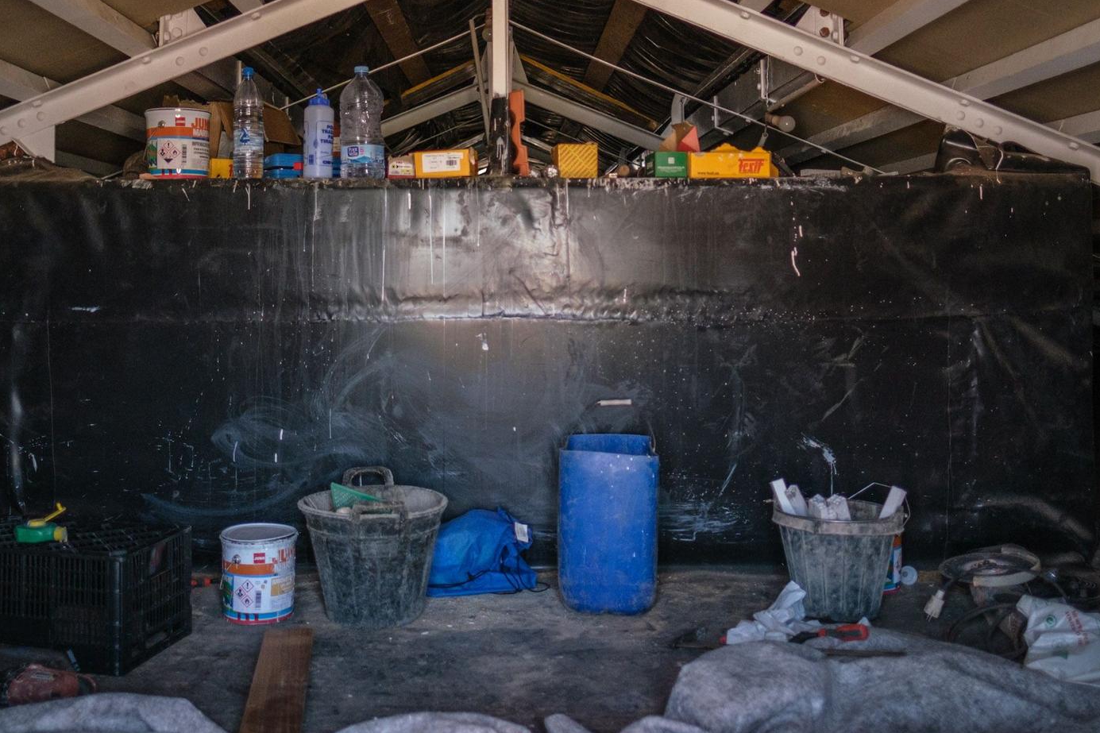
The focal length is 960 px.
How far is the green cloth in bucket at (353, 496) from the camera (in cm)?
308.0
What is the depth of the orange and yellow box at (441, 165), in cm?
346.3
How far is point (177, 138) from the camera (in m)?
3.451
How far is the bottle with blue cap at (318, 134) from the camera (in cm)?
351.8
